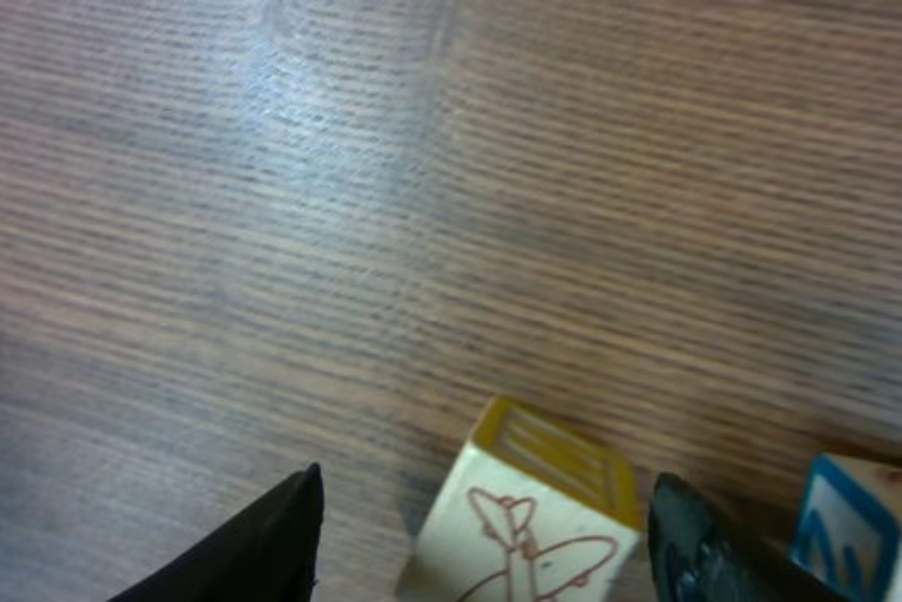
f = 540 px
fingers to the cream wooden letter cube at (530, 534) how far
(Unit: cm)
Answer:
1.5
